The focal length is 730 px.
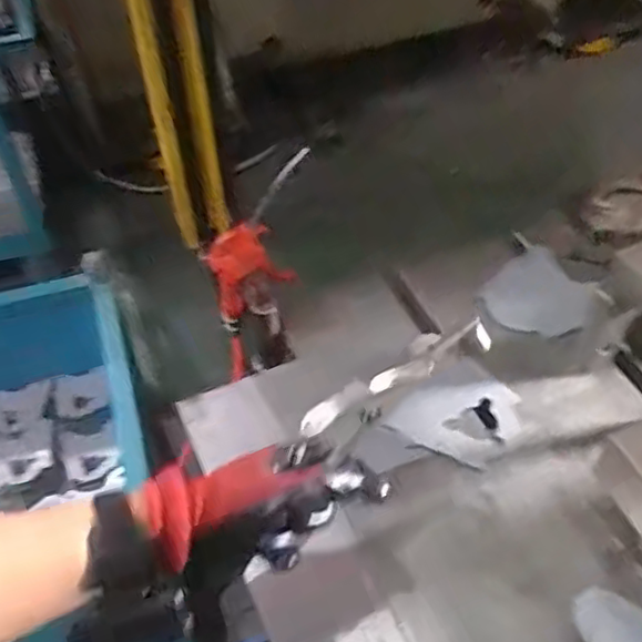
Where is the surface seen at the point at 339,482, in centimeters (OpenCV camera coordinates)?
(1.3, 10.9, 49.1)

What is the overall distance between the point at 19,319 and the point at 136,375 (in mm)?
286

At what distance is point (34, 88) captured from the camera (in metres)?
2.170

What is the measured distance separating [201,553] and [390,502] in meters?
0.163

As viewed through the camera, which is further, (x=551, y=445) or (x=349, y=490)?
(x=551, y=445)

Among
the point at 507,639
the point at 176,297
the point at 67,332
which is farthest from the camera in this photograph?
the point at 176,297

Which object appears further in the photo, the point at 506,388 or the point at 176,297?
the point at 176,297

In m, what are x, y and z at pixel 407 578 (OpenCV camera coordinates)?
(0.069, 0.206, 0.580)

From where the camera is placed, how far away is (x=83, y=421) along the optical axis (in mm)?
1631

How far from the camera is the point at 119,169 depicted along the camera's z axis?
2.591 meters

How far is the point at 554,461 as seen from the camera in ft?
2.134

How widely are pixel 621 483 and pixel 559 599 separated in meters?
0.130

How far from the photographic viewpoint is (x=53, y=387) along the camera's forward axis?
1603 millimetres

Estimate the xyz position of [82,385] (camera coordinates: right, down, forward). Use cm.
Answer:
(-52.7, 14.3, 162.7)

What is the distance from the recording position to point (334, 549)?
59.0 centimetres

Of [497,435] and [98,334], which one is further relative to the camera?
[98,334]

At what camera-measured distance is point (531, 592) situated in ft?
1.883

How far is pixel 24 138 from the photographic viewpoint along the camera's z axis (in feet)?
7.676

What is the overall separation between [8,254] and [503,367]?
5.312ft

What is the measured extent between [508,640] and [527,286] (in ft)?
1.270

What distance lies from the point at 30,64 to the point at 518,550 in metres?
1.909

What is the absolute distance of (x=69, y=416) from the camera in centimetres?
161.9

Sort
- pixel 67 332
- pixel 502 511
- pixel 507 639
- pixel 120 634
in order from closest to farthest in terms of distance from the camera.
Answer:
pixel 120 634
pixel 507 639
pixel 502 511
pixel 67 332
